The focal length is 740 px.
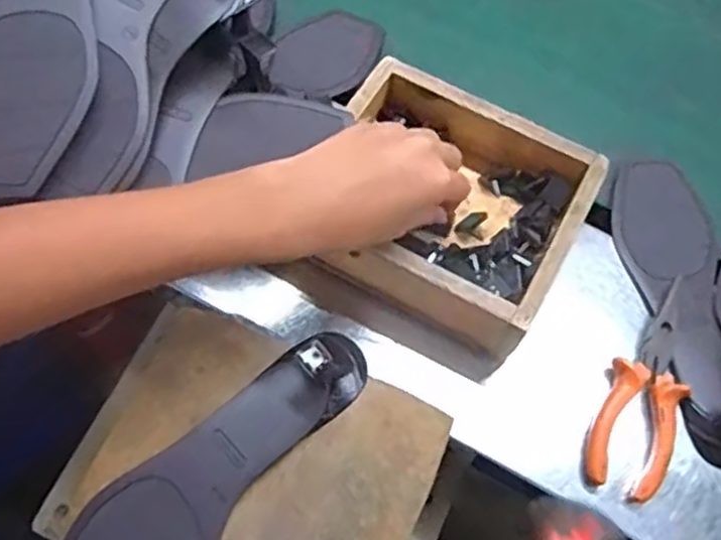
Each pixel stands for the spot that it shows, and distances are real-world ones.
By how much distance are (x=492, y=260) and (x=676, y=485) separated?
190 mm

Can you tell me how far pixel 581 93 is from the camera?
2.117 feet

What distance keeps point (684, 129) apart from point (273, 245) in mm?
400

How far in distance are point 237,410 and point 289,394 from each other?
3.3 cm

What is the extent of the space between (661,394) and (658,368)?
0.059 ft

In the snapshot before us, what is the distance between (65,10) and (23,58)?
40 mm

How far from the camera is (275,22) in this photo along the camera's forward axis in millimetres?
648

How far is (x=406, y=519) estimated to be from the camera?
429mm

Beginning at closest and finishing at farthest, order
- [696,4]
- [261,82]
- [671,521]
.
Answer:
1. [671,521]
2. [261,82]
3. [696,4]

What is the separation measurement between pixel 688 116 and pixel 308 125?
1.139 feet

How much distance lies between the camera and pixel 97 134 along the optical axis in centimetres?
46.6

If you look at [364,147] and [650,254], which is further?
[650,254]

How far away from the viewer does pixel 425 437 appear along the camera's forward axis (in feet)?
1.477

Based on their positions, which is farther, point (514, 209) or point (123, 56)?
point (514, 209)

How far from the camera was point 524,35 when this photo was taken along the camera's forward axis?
0.669 m

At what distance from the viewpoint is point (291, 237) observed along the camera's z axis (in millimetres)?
422

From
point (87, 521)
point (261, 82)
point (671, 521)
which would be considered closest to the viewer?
point (87, 521)

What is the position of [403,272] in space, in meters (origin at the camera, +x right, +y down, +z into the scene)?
(0.029, 0.002, 0.496)

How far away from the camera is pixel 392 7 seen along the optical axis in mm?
666

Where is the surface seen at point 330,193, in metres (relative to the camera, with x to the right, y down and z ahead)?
(-0.017, -0.043, 0.421)

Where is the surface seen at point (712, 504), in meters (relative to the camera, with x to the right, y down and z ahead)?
(0.228, 0.152, 0.475)

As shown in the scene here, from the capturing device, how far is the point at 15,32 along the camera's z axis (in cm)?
45.7

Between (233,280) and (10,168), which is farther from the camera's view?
(233,280)
